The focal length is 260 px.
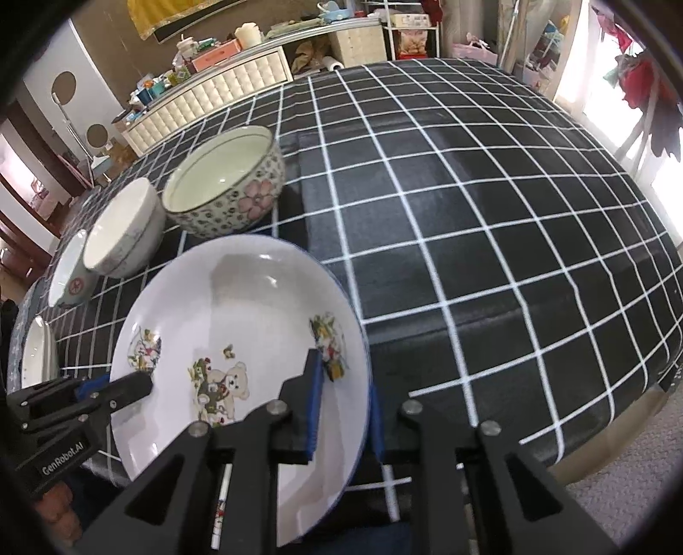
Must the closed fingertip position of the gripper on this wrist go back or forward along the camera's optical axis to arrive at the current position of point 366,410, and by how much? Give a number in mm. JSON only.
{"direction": "back", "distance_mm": 34}

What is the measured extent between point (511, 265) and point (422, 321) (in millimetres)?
82

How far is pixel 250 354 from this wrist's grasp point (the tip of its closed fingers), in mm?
62

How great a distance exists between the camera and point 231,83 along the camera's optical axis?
1.053m

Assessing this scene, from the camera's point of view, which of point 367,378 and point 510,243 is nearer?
point 367,378

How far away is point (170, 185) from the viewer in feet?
0.593

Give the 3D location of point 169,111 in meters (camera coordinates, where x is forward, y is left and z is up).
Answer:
(1.047, 1.056, 1.093)

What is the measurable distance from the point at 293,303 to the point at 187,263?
0.081 meters

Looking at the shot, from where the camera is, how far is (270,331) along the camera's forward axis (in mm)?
152

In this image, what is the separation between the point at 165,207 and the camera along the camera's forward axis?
166mm

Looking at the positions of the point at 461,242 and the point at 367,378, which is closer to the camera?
the point at 367,378

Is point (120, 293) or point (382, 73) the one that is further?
point (382, 73)

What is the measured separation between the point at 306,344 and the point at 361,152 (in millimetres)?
203

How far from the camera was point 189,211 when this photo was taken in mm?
153

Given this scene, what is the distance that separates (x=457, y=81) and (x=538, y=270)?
0.365 m

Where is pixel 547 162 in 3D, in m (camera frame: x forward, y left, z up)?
(0.197, -0.227, 0.142)

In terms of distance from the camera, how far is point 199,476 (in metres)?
0.048

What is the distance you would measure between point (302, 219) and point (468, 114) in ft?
0.844

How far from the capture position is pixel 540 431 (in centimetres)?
11.1

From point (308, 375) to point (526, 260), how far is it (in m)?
0.174

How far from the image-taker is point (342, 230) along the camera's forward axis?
20.1 cm

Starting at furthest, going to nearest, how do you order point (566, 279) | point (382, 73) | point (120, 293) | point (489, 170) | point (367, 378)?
point (382, 73), point (120, 293), point (489, 170), point (566, 279), point (367, 378)

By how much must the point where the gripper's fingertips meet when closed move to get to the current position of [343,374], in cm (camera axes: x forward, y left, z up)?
(-1.5, 0.1, -0.1)

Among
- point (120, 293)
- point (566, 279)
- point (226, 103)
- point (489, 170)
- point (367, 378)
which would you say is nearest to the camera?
point (367, 378)

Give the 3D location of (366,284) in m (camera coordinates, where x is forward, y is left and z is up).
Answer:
(0.178, -0.017, 0.004)

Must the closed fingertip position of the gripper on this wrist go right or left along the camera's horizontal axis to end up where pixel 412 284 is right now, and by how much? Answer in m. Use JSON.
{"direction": "right", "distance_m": 0.046}

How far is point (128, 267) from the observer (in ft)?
0.599
